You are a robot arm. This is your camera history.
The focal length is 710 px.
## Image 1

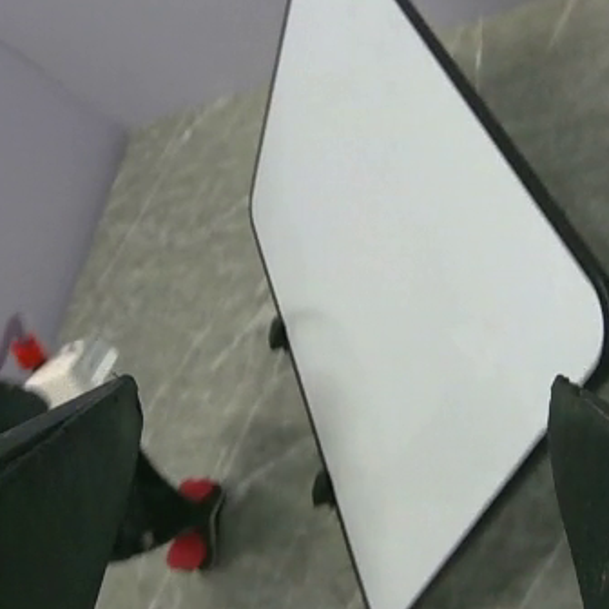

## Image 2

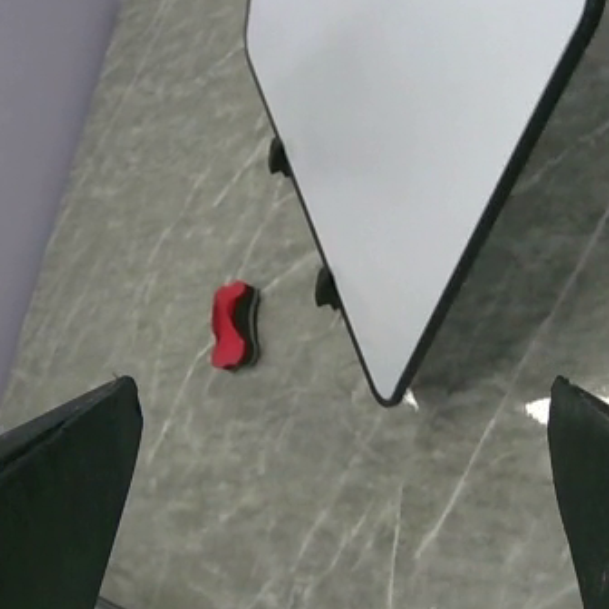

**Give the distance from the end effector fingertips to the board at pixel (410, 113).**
26.9 centimetres

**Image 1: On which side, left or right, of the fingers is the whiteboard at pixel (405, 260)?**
right

